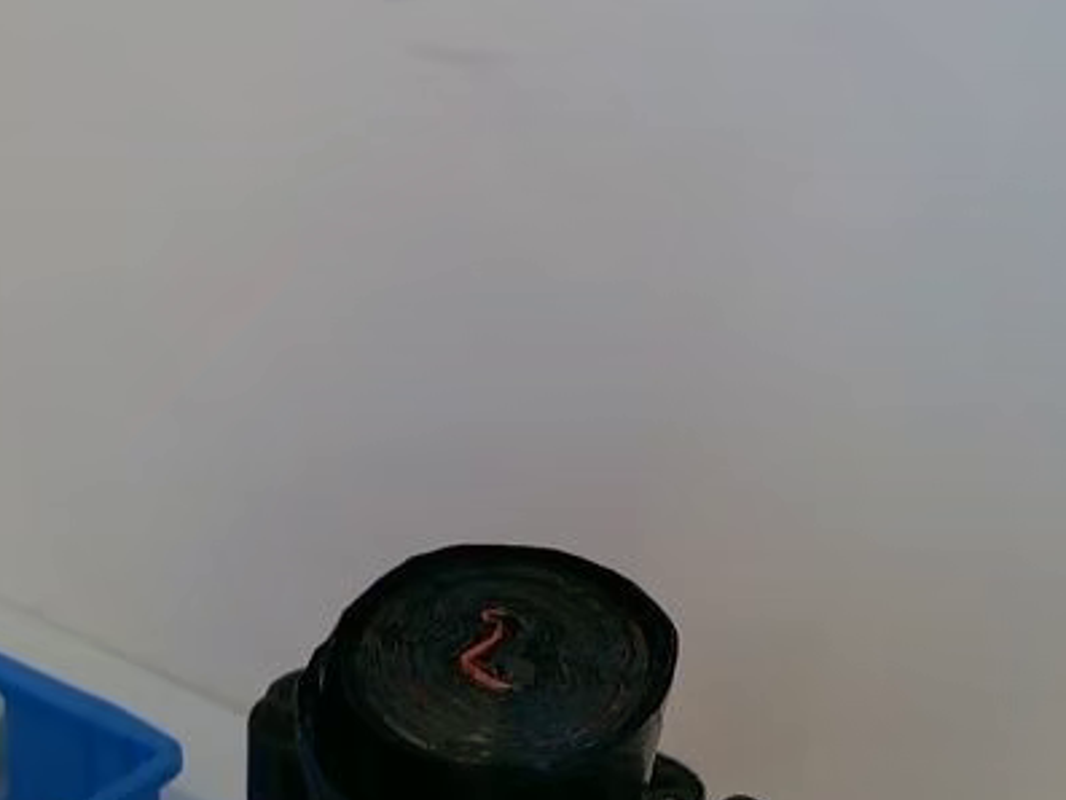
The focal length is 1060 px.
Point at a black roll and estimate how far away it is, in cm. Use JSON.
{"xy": [484, 693], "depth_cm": 12.8}
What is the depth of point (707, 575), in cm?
40.9
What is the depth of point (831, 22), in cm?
34.2
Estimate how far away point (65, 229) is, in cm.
55.3
